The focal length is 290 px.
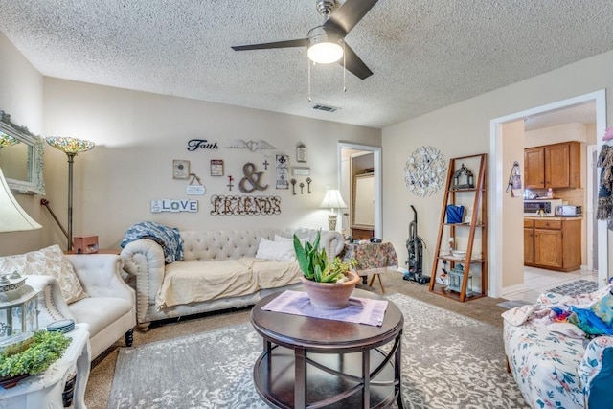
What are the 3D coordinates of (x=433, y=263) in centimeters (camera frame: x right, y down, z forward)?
(174, 81, 399)

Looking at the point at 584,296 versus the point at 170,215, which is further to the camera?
the point at 170,215

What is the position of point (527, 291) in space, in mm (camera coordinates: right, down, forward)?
(2933, 1158, 3871)

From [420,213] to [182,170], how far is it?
3.53 m

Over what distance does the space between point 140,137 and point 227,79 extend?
4.26ft

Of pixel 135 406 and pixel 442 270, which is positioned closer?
pixel 135 406

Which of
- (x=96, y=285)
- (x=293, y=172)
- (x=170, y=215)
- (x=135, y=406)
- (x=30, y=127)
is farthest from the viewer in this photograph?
(x=293, y=172)

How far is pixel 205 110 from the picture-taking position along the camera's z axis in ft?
12.7

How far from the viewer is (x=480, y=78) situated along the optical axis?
3207 mm

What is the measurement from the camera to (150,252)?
269 cm

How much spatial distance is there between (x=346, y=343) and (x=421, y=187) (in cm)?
373

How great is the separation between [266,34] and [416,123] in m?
3.06

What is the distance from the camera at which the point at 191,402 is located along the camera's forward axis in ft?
5.60

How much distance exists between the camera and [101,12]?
2.09 m

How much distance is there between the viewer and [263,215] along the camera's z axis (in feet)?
13.9

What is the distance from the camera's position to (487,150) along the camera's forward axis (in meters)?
3.67

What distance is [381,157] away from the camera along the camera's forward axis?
533 cm

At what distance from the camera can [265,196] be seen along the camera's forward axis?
4246 millimetres

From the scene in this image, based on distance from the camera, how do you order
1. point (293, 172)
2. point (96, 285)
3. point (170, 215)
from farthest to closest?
point (293, 172) > point (170, 215) > point (96, 285)

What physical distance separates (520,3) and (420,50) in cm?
76

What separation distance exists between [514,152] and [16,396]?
16.4ft

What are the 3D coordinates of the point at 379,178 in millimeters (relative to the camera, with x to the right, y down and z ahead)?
(1331, -470, 5293)
